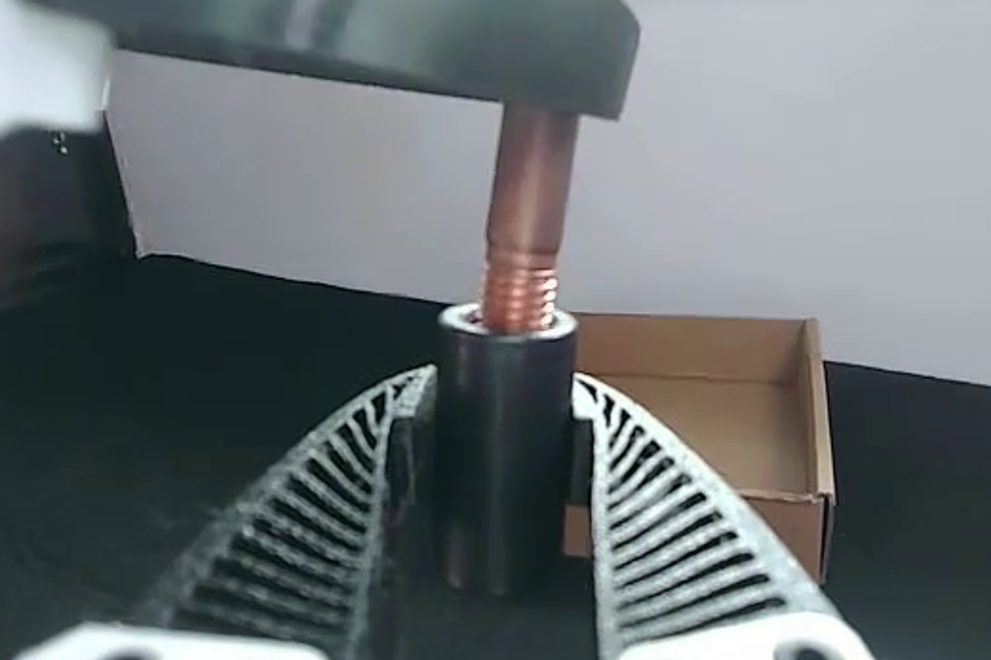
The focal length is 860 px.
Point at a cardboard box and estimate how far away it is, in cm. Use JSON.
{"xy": [733, 385], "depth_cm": 47.0}
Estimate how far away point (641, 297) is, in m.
0.546
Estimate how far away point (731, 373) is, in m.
0.473
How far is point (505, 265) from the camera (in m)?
0.122
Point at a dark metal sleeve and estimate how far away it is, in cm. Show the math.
Pixel: (505, 381)
Endpoints: (495, 592), (508, 334)
Size in pixels = √((508 − 495)² + (592 − 334)²) = 258 px
Physical size ≈ 3.8 cm
Distance = focal length × physical size ÷ size in pixels = 860 × 3.8 ÷ 258 = 12.7 cm
